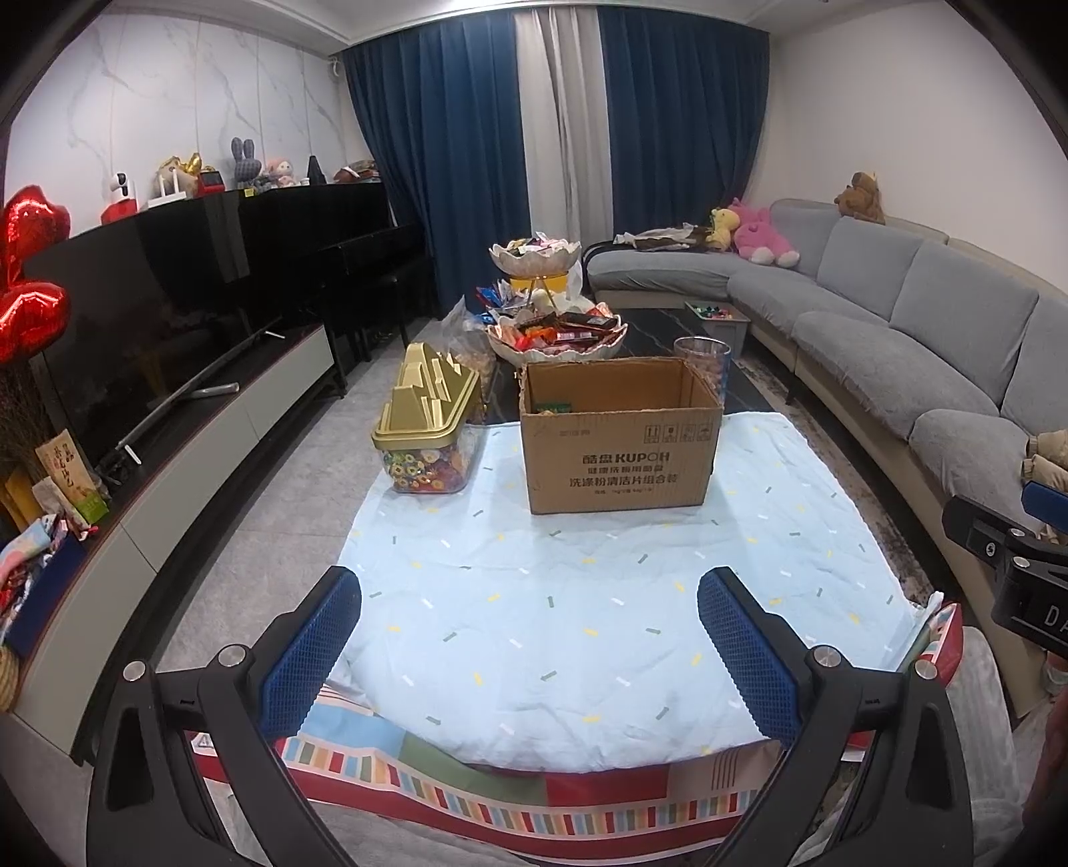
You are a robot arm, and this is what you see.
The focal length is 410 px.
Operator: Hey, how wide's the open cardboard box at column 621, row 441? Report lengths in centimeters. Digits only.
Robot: 23.0
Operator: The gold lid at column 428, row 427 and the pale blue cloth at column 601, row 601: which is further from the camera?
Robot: gold lid
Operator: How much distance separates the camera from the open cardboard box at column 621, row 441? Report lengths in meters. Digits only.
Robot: 0.456
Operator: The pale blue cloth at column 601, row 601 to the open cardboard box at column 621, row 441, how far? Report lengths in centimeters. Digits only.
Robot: 17.9
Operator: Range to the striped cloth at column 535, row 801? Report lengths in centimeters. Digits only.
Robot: 29.3
